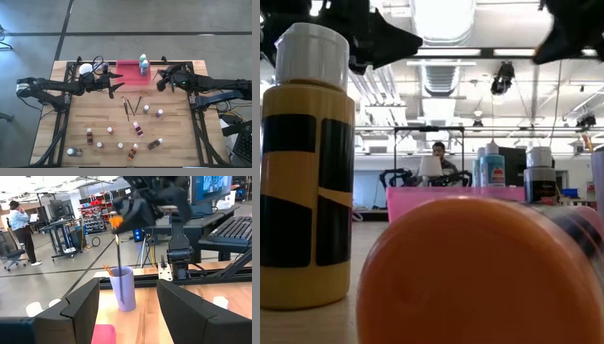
<question>How distant is the purple cup near <123, 287> from the gripper fingertips in centimeters?</question>
<answer>approximately 37.3 cm</answer>
